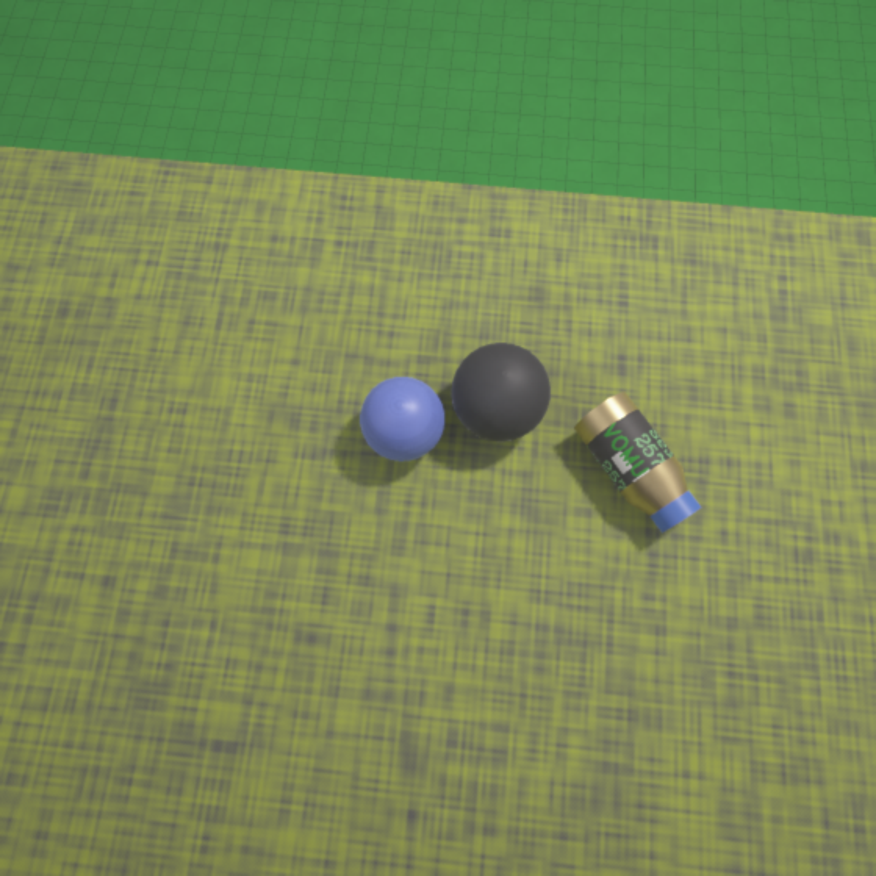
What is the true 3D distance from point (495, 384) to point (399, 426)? 6.6 centimetres
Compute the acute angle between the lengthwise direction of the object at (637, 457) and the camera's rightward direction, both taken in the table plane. 58°
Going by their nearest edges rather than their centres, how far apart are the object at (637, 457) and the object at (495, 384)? 2.2 centimetres
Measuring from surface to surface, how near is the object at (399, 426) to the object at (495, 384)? 0.7 centimetres
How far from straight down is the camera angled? 17°
